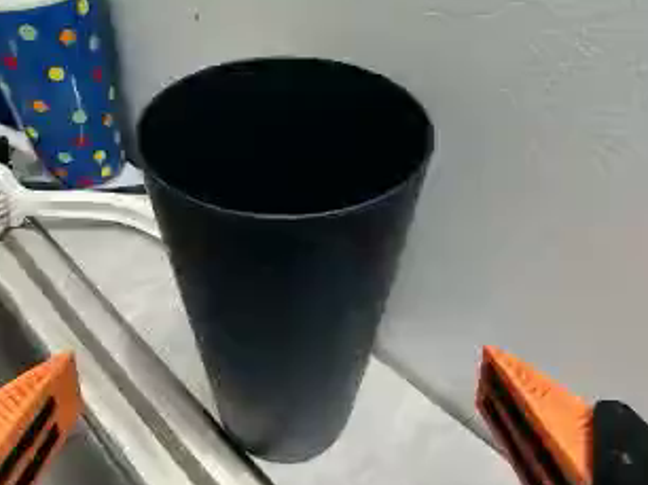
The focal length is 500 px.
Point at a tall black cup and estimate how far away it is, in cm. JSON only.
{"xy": [286, 280], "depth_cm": 14.5}
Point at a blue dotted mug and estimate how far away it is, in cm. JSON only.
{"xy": [51, 68], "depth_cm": 32.3}
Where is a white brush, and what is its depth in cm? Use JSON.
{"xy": [68, 202], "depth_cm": 34.3}
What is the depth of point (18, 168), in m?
0.383
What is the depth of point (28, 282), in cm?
32.8
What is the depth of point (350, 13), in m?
0.197
